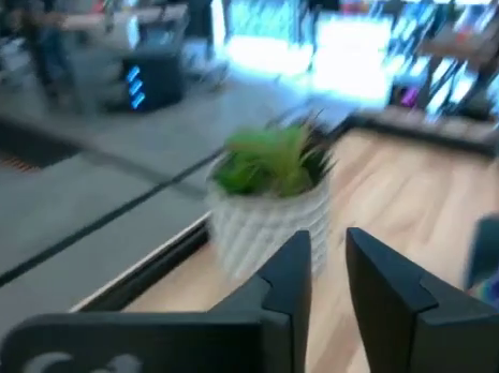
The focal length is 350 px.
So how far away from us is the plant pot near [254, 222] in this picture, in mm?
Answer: About 329 millimeters.
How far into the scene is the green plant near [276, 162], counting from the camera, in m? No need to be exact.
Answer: About 0.32 meters.
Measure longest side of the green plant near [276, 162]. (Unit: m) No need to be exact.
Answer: About 0.12 meters.
